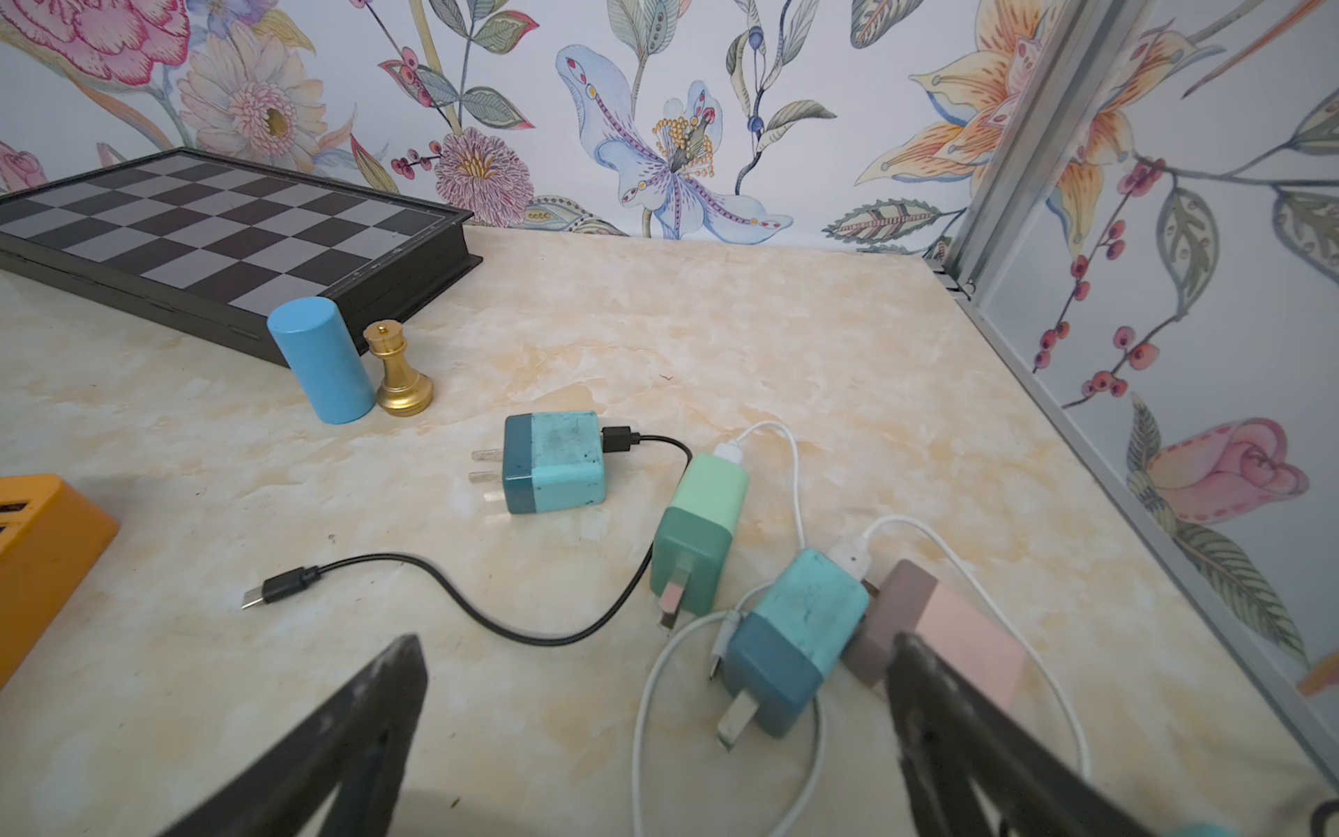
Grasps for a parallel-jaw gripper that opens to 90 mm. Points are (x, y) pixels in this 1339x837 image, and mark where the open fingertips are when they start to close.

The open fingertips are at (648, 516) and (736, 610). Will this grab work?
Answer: Yes

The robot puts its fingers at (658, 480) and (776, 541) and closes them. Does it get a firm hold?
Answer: Yes

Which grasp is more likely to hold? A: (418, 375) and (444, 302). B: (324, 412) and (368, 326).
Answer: B

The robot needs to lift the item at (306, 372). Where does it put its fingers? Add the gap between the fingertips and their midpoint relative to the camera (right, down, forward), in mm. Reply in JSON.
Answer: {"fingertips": [[272, 361], [430, 368]], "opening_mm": 82, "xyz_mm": [-159, -18, 246]}

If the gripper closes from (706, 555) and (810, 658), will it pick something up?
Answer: No

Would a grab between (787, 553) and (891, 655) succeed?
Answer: No

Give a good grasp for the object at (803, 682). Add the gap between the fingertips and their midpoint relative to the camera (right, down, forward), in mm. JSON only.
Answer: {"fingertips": [[716, 617], [836, 732]], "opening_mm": 50, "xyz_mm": [41, 88, 164]}

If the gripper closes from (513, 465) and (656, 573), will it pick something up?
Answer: No

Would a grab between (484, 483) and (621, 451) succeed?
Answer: Yes

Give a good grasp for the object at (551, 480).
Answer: [[501, 425], [625, 525]]

